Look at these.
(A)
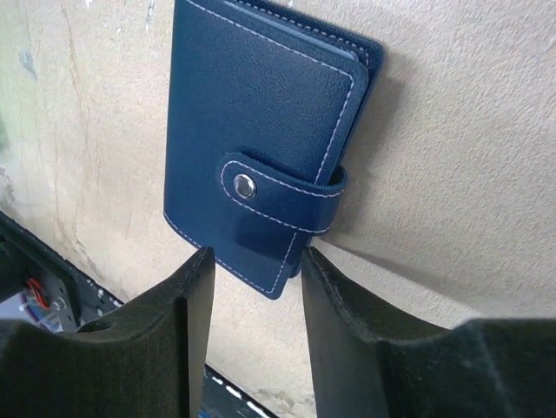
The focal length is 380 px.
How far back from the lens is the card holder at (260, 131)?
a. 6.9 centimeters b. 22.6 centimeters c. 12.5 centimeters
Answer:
c
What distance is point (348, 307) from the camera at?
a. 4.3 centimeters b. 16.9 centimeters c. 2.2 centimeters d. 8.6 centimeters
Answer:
d
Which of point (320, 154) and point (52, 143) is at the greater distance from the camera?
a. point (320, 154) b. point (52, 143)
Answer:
b
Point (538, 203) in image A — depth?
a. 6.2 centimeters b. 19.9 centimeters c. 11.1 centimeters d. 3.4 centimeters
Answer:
c
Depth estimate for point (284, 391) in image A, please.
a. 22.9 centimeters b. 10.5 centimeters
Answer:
a
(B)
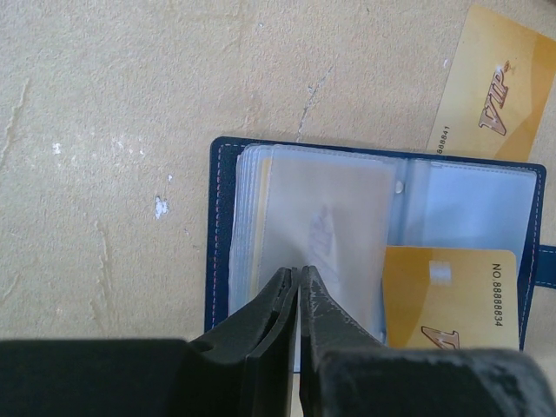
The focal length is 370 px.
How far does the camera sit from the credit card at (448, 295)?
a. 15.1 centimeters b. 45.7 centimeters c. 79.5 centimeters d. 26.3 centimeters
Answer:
a
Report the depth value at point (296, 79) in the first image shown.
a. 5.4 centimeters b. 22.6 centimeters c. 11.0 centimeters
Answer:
c
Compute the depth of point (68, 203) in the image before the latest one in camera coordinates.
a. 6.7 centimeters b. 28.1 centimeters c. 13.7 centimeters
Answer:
b
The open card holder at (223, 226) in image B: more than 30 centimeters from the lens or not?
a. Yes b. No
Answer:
b
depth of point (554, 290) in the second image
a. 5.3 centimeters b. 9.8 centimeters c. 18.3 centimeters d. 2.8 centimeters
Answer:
c
